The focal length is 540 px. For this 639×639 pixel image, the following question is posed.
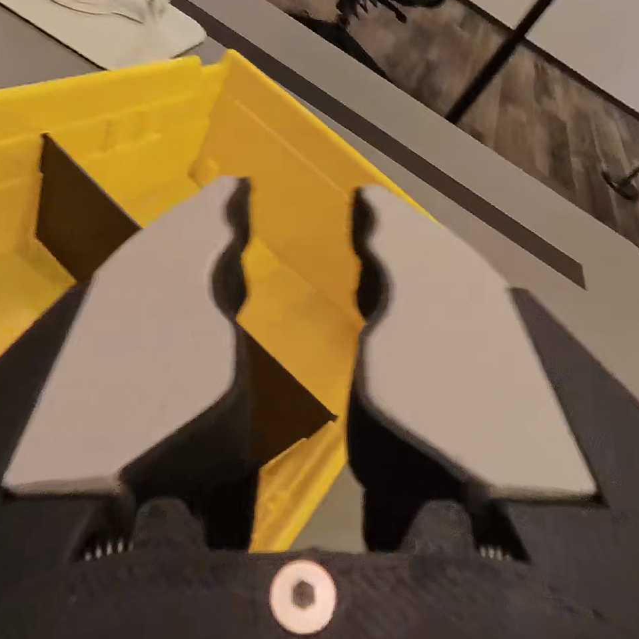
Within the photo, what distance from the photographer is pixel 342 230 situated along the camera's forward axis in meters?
0.353

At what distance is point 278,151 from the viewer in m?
0.344

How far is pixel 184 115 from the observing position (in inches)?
12.97

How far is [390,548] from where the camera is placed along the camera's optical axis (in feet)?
0.977

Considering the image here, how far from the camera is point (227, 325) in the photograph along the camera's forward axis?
3.32 inches

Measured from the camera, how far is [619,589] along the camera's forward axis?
60 mm

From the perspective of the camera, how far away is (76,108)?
0.838 ft

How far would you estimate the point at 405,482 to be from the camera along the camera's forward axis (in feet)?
0.248

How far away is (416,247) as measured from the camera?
0.333 feet

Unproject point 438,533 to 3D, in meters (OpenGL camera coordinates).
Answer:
(0.012, -0.022, -0.063)
